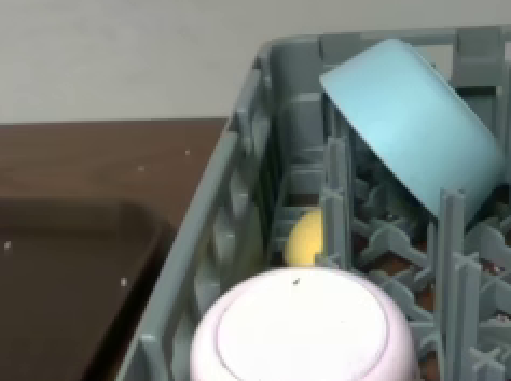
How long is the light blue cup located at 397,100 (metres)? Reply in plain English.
Estimated 0.101 meters.
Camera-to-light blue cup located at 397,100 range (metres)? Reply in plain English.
It's roughly 0.351 meters from the lens.
